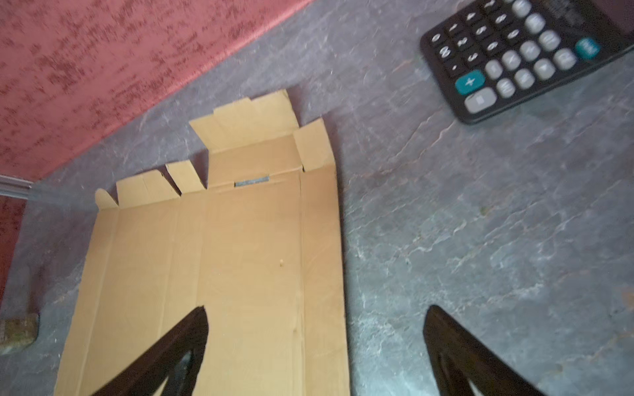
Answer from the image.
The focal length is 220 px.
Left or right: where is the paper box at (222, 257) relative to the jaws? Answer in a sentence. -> Measured against the claw, the paper box at (222, 257) lies left.
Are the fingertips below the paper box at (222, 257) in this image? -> Yes.
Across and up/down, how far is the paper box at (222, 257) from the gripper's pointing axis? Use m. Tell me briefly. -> Move the gripper 0.117 m left and 0.117 m down.
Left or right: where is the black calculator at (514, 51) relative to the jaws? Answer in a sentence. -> Measured against the claw, the black calculator at (514, 51) lies right.
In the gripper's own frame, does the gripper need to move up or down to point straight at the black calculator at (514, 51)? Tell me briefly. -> The gripper should go up.
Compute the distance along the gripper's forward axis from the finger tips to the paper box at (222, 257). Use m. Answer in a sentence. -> In the gripper's forward direction, the gap from the tips to the paper box at (222, 257) measures 0.167 m.
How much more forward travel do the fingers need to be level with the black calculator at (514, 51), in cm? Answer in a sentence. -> Counting only the direction the gripper points, the black calculator at (514, 51) is ahead of the jaw tips by 17.5 cm.
